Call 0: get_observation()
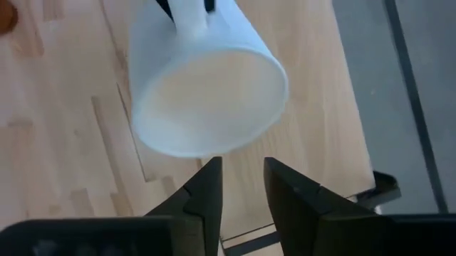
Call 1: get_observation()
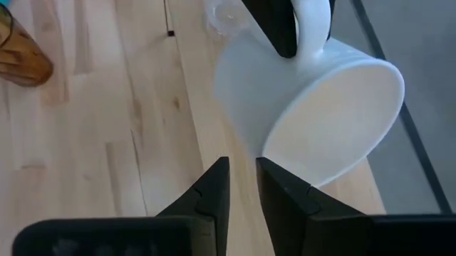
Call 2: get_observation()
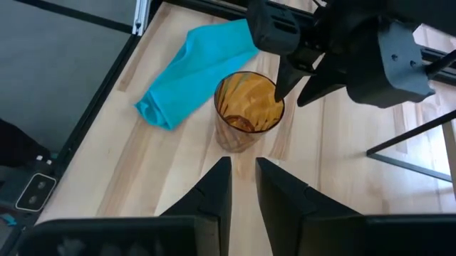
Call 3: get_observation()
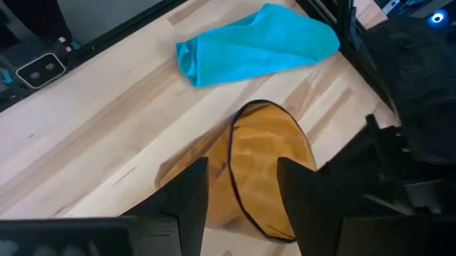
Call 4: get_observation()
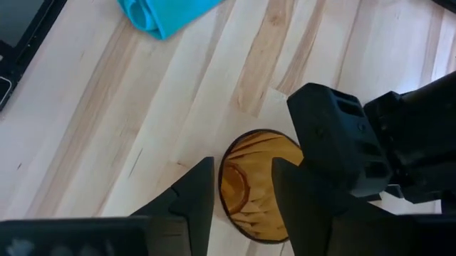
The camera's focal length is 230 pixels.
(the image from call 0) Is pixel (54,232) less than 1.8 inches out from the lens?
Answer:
yep
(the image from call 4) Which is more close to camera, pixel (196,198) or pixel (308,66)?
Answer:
Pixel (196,198) is closer to the camera.
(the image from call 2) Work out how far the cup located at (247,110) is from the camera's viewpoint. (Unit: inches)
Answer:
It's about 14.3 inches away.
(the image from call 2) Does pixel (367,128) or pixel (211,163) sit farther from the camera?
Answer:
Looks like pixel (367,128).
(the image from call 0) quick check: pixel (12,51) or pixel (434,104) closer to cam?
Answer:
Pretty sure it's pixel (12,51).
